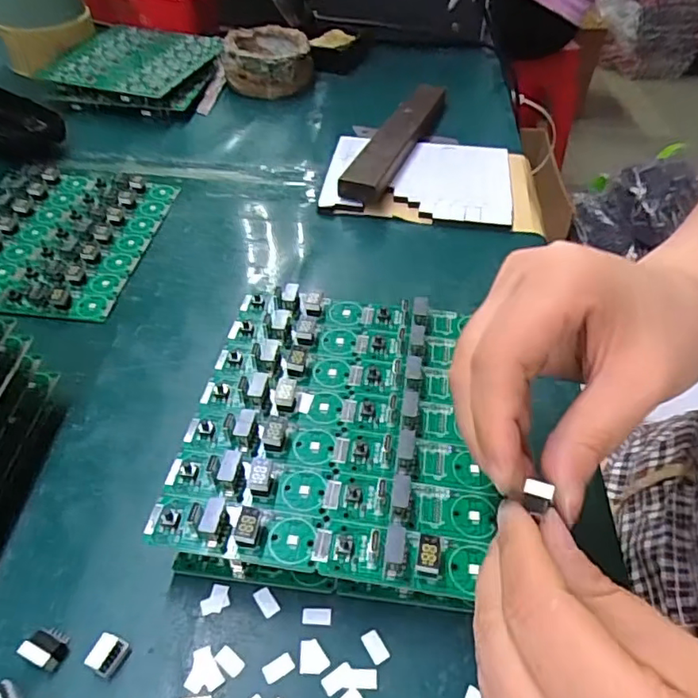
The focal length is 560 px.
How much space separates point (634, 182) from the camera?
1.115 metres

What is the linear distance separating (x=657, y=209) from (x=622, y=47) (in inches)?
68.49

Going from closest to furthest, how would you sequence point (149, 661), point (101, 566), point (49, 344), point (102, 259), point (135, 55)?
point (149, 661), point (101, 566), point (49, 344), point (102, 259), point (135, 55)

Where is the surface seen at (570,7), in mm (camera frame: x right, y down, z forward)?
(507, -781, 1289)

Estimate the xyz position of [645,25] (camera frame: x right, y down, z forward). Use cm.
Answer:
(123.6, -134.9, 235.1)

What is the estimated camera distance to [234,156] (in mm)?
471

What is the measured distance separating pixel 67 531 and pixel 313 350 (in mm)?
139

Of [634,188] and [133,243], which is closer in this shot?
[133,243]

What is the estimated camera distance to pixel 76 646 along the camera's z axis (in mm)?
217

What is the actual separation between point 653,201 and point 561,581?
1.135m

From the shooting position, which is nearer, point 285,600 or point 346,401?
point 285,600

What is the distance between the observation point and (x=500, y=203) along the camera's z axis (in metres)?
0.415

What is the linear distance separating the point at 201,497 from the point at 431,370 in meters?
0.122

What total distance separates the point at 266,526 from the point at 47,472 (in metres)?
0.119

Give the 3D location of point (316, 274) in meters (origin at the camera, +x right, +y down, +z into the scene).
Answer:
(-0.021, -0.049, 0.375)

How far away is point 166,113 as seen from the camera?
0.509m

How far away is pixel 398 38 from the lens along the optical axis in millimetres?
629

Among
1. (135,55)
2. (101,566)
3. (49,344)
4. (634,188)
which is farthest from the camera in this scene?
(634,188)

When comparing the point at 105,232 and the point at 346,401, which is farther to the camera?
the point at 105,232

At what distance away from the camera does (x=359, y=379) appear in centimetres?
27.2

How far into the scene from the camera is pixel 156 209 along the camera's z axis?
0.414 meters

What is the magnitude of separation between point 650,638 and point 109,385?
0.880 ft

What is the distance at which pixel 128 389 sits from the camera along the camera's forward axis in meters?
0.305
